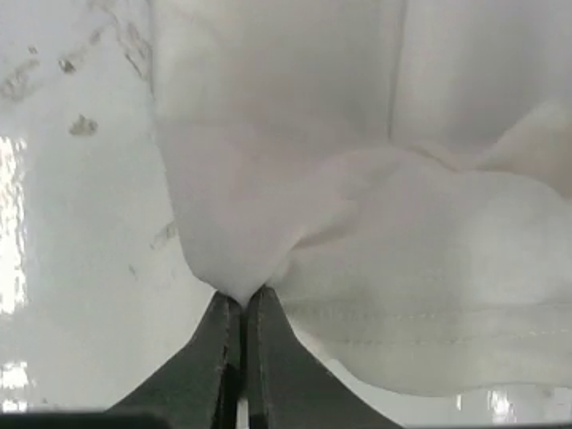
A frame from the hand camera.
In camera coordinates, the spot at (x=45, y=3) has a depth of twenty-four centimetres.
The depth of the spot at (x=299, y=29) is twenty-six centimetres.
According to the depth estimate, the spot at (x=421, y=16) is twenty-seven centimetres from the camera.
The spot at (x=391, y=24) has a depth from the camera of twenty-seven centimetres.
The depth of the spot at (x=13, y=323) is twenty-five centimetres.
